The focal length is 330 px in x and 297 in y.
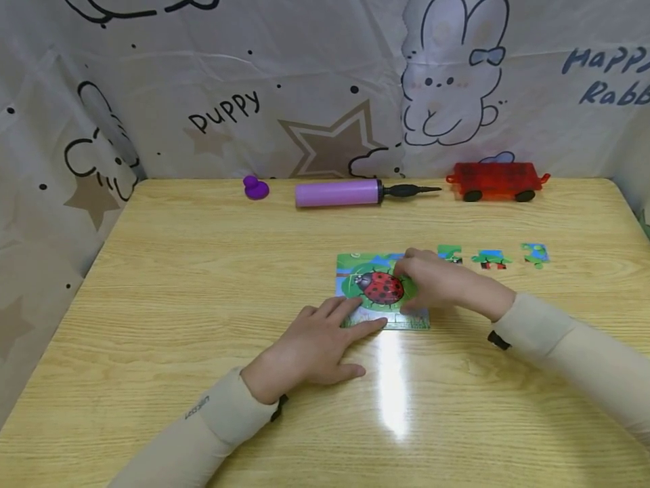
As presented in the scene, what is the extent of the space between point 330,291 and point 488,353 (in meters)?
0.261

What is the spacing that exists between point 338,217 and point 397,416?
384 millimetres

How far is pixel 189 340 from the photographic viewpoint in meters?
0.532

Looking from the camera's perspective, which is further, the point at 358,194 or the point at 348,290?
the point at 358,194

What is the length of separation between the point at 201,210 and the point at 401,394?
519 mm

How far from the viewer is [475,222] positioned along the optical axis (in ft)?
1.993

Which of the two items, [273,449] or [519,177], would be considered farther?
[519,177]

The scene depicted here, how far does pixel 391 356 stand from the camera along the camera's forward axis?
1.577ft

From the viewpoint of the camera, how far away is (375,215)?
0.644 meters

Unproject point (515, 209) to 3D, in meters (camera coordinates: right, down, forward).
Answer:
(0.369, -0.074, 0.618)

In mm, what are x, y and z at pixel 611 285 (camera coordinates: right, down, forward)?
(471, 76, 512)

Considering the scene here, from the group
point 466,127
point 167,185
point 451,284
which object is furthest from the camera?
point 167,185

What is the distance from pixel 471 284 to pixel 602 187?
471 mm

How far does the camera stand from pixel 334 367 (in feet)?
1.349

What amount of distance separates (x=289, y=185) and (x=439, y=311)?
41.9cm

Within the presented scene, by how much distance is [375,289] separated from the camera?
0.545m

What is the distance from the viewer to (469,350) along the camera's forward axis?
18.68 inches

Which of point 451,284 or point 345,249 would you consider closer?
point 451,284

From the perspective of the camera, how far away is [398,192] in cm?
64.8

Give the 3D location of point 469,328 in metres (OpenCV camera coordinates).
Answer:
(0.222, 0.144, 0.496)

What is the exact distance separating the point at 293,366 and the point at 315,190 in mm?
365

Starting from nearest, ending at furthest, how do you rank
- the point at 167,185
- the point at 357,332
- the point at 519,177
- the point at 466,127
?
the point at 357,332 < the point at 466,127 < the point at 519,177 < the point at 167,185

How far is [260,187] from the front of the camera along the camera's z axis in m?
0.689
